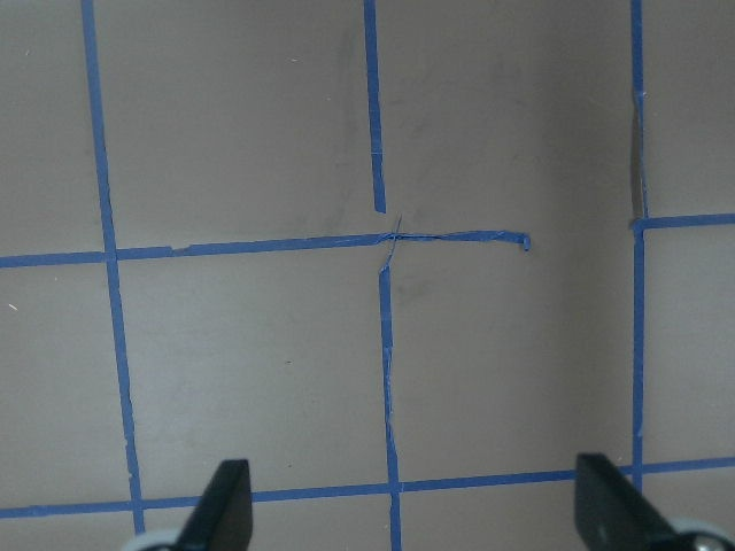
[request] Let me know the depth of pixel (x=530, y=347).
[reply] The camera is 20 in from pixel (x=530, y=347).
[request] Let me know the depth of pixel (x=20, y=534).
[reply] The camera is 20 in from pixel (x=20, y=534).
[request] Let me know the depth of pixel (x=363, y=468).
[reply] The camera is 20 in from pixel (x=363, y=468).
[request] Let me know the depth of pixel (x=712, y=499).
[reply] The camera is 21 in from pixel (x=712, y=499).
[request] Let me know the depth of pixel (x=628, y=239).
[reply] The camera is 19 in from pixel (x=628, y=239).
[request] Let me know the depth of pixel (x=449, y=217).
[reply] The camera is 19 in from pixel (x=449, y=217).
